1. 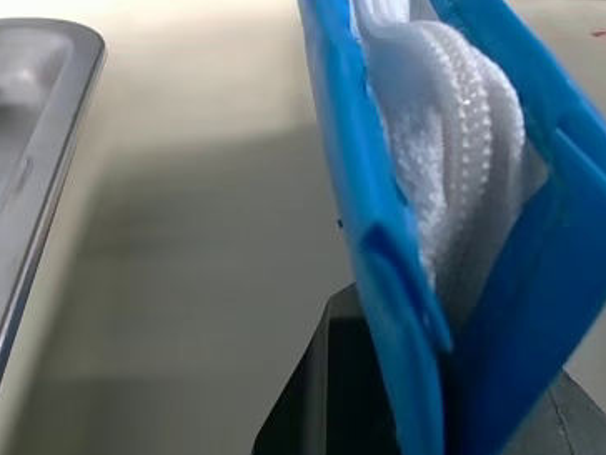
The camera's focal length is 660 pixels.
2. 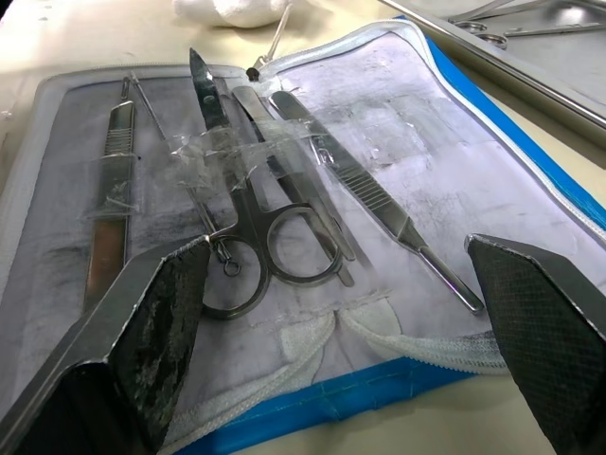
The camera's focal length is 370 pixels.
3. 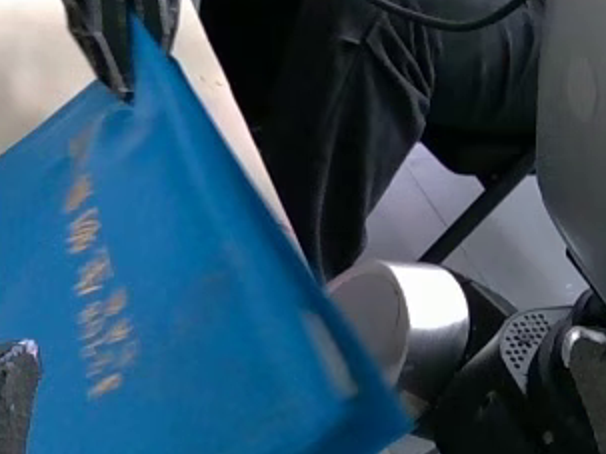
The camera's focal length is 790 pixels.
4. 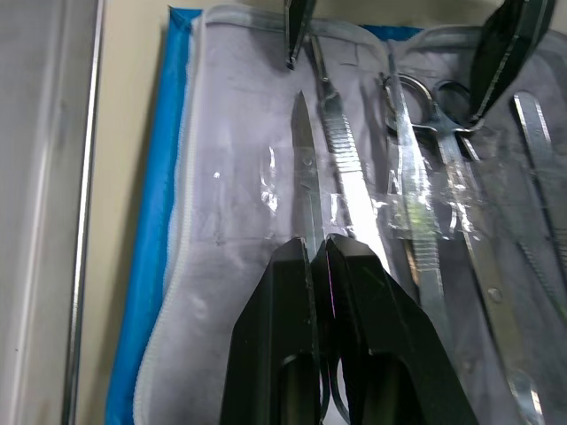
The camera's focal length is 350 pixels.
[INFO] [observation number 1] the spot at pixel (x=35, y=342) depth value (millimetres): 148
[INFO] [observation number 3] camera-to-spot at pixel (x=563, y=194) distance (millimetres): 274
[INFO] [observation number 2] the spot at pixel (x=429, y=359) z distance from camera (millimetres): 81
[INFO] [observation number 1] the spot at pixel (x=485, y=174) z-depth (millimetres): 65
